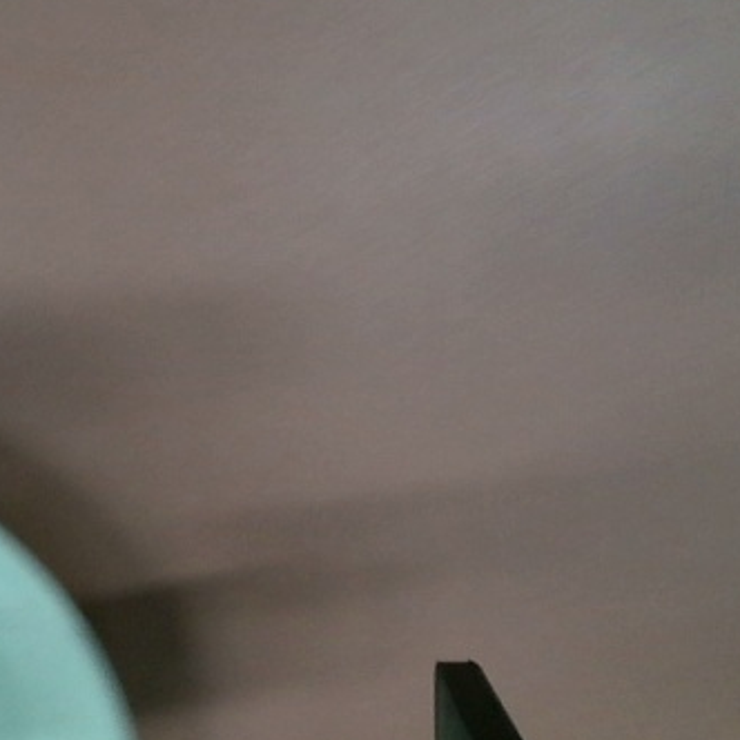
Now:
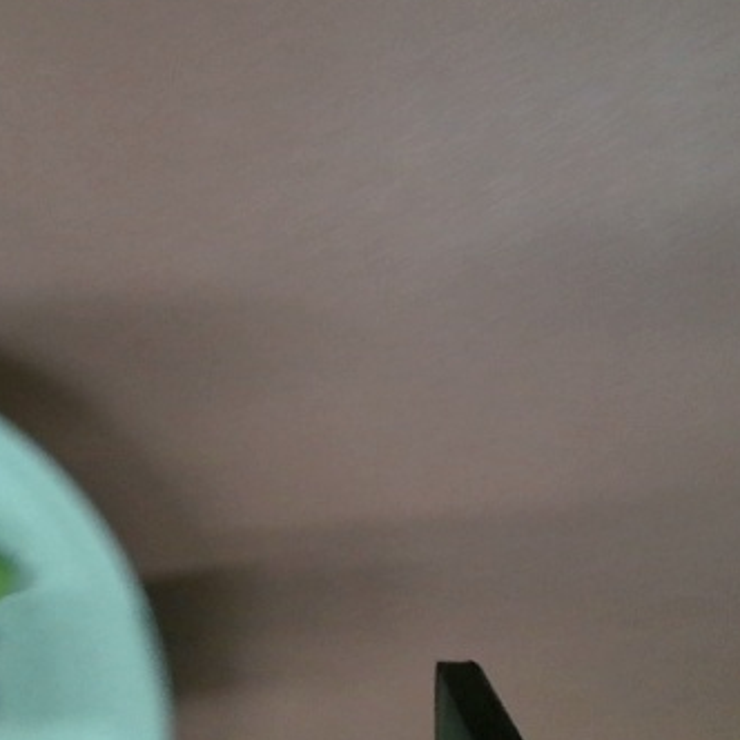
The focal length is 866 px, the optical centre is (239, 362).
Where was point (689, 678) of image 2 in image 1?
[663, 700]
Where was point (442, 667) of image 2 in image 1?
on the gripper
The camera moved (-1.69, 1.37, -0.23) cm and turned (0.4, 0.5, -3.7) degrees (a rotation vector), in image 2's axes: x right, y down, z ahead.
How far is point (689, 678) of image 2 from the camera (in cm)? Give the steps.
Match in image 1: (663, 700)
Lens distortion: small
With the camera's turn undone = (663, 700) rotated by (-0.4, -0.5, 3.7) degrees = (632, 732)
Parallax in x = 632 - 689 = -57 px
Pixels from centre = 632 - 239 = 393 px
Depth = (focal length * move right - pixels from centre * move ahead) / parallax = (866 * (-1.69) - 393 * (-0.23)) / (-57) = (-1463.54 - (-90.39)) / (-57) = -1373.15 / (-57) = 24.1 cm
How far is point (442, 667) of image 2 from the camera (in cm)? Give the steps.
Match in image 1: it moves with the camera, so can't triangulate
Depth ~ 14.3 cm
